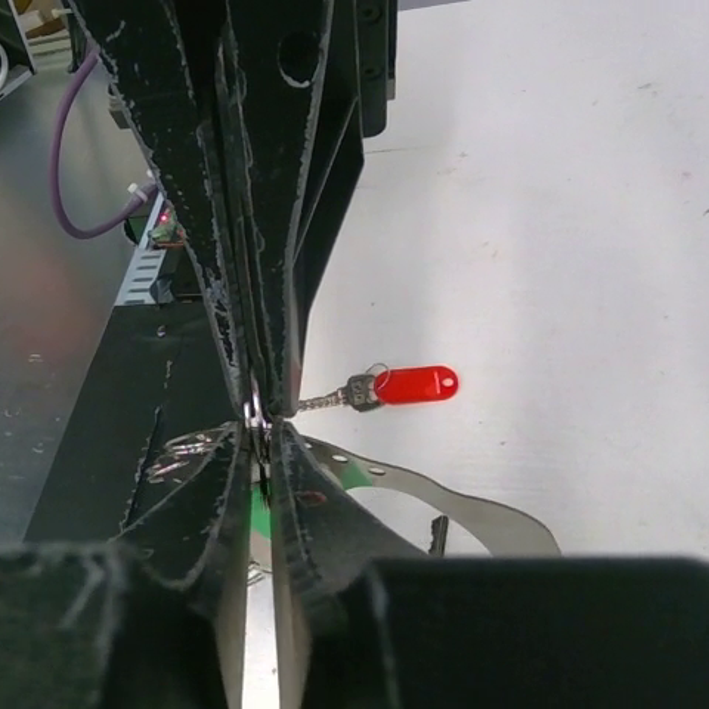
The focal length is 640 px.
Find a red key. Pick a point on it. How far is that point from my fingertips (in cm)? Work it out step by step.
Where the fingertips would meet: pixel (261, 436), depth ≈ 14.9 cm
Red key: pixel (420, 384), depth ≈ 37.0 cm
Forward = object depth − fingertip depth = 37.0 − 14.9 = 22.1 cm
Right of the fingertips ≈ 9.0 cm
Down from the fingertips ≈ -0.3 cm
Distance = √(forward² + right² + down²) = √(22.1² + 9.0² + (-0.3)²) = 23.9 cm
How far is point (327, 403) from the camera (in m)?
0.383
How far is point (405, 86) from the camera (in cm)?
54.1
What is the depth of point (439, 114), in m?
0.510
